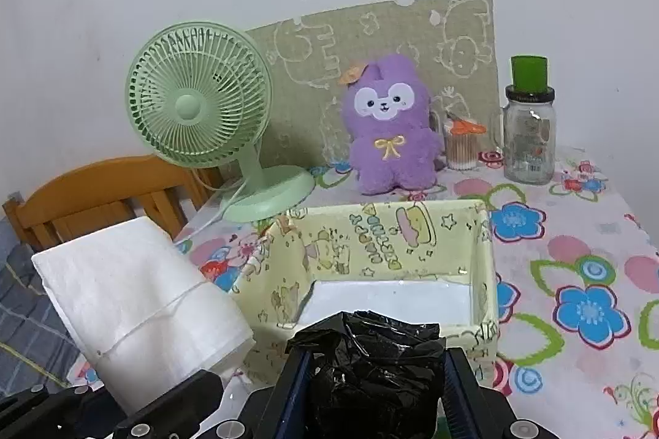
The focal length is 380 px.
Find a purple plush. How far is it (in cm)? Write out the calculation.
Pixel: (397, 146)
Edges: (348, 131), (428, 118)
Span in pixels = √((428 − 348)² + (131 − 118)²) = 81 px
True span ≈ 12.4 cm
Depth = focal length × true span / span in pixels = 380 × 12.4 / 81 = 58.2 cm
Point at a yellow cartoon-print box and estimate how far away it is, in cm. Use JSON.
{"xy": [441, 239], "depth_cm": 34.9}
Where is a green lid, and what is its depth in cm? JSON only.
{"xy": [530, 71], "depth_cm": 43.4}
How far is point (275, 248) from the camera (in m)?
0.344
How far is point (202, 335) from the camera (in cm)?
14.6
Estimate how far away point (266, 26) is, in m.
0.546
